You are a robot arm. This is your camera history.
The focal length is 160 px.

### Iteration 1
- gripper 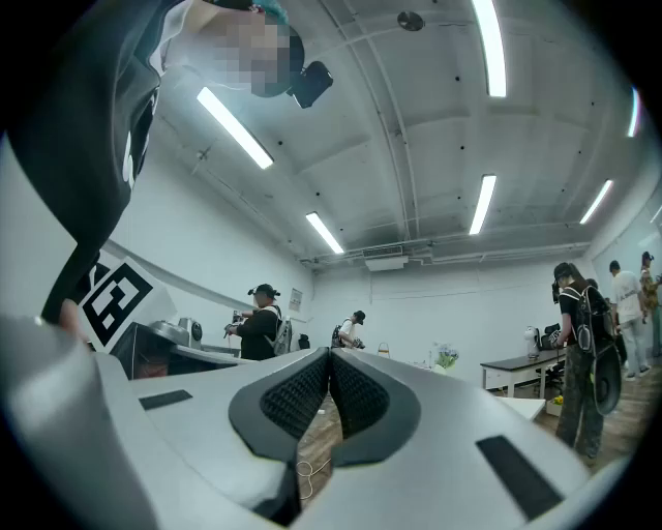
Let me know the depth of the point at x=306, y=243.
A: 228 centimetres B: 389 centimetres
B: 389 centimetres
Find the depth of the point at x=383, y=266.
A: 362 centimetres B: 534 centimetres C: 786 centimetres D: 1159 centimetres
A: 362 centimetres

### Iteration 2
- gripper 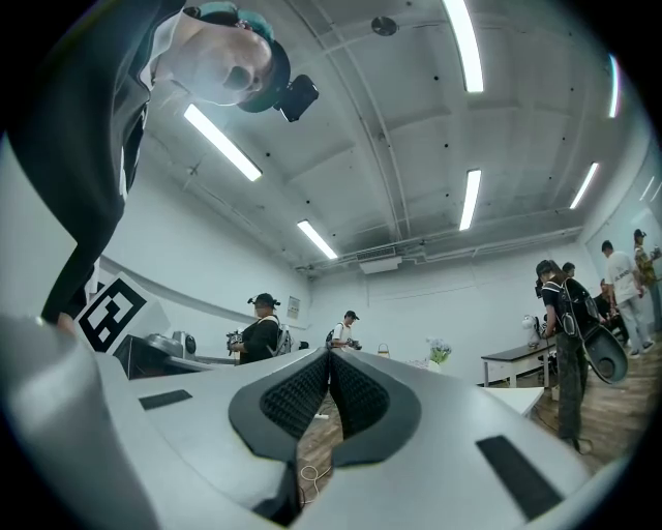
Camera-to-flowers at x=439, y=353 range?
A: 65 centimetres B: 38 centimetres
A: 65 centimetres
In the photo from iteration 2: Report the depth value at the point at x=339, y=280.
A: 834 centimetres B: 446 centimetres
B: 446 centimetres
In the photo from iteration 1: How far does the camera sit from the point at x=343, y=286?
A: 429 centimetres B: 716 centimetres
A: 429 centimetres
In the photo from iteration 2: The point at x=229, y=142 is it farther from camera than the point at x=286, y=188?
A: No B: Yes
A: No
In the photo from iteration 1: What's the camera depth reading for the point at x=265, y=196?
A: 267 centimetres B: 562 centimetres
A: 267 centimetres
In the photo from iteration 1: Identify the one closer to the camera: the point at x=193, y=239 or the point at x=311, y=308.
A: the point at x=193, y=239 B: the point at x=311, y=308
A: the point at x=193, y=239
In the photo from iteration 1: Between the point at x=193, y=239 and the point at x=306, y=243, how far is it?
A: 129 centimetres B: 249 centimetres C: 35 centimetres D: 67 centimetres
B: 249 centimetres
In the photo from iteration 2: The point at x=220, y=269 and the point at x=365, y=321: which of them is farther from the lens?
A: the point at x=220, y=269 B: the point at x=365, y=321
B: the point at x=365, y=321
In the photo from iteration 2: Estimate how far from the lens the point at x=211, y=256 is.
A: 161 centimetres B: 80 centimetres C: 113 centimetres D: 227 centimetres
D: 227 centimetres
